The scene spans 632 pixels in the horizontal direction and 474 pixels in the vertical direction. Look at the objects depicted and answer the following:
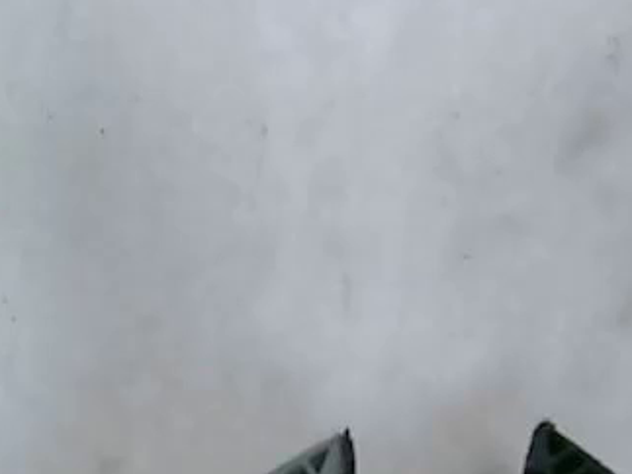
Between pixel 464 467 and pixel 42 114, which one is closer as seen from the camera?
pixel 464 467

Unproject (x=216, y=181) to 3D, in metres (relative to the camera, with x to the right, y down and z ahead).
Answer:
(-0.018, -0.010, 0.166)

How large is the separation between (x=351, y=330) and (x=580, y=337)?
0.04 m

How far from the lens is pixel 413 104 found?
0.512 feet

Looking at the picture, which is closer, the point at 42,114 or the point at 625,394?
the point at 625,394

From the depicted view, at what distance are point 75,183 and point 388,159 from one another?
6.3 centimetres

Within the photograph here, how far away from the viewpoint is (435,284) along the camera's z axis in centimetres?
14.7

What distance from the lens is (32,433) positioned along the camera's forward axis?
16.7cm

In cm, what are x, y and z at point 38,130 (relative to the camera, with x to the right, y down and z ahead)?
(-5.4, -2.1, 18.3)

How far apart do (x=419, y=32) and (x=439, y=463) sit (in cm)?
7.6

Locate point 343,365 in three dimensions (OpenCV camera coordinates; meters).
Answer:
(0.005, 0.022, 0.149)

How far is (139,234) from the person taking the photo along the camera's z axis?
169 mm

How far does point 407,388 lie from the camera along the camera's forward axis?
144 millimetres

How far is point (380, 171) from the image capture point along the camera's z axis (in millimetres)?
155

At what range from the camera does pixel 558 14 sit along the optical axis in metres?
0.15

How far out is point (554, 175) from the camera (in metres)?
0.14

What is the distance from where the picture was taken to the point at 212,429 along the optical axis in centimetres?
15.4

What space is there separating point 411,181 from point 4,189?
0.08 m

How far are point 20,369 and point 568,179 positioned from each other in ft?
0.35
